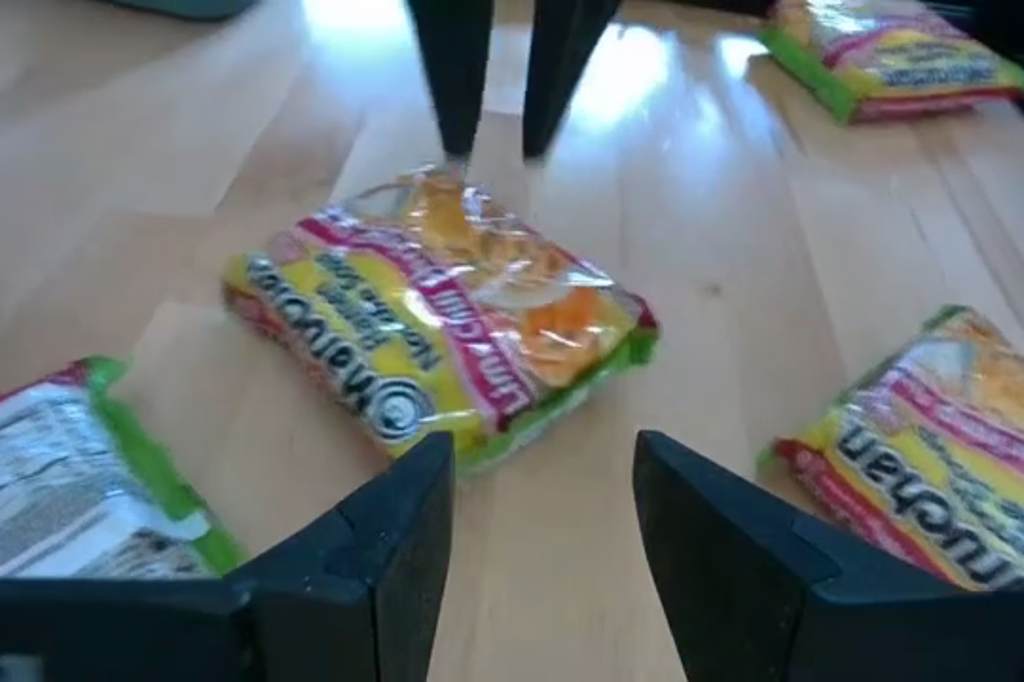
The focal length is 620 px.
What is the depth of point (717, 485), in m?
0.082
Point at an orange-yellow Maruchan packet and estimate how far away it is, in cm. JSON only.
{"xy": [886, 63], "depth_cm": 37.3}
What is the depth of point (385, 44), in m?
0.386
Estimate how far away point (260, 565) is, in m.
0.061
